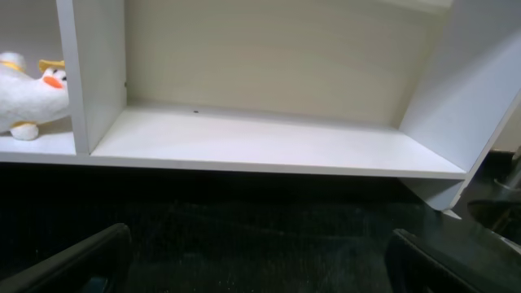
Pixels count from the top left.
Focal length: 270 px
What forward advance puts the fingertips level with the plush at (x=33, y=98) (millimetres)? 202 millimetres
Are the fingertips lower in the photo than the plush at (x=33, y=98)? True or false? true
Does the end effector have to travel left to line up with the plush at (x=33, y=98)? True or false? true
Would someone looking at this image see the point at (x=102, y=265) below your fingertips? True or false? true
